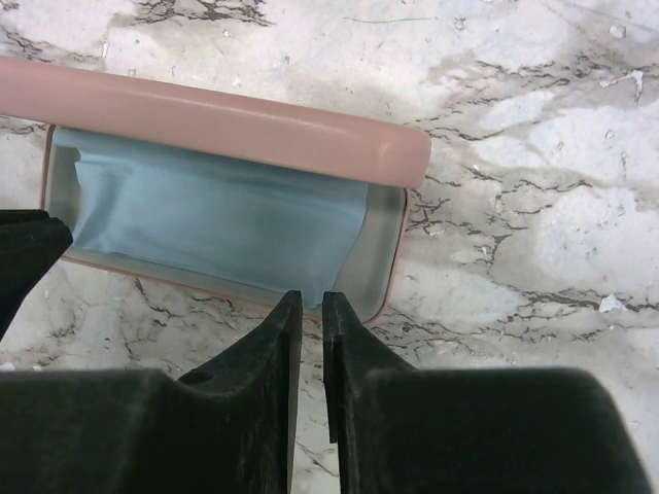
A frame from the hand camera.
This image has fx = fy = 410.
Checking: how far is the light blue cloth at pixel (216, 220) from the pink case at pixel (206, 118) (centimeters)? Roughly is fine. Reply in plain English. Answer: Going straight from the light blue cloth at pixel (216, 220) to the pink case at pixel (206, 118) covers 9 cm.
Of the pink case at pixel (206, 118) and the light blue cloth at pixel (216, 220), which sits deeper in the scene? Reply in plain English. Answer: Between the pink case at pixel (206, 118) and the light blue cloth at pixel (216, 220), the greater distance from the camera belongs to the light blue cloth.
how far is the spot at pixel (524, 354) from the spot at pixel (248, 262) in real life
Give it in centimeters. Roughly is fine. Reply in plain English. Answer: Measured in 3D, the distance from the spot at pixel (248, 262) to the spot at pixel (524, 354) is 13 cm.
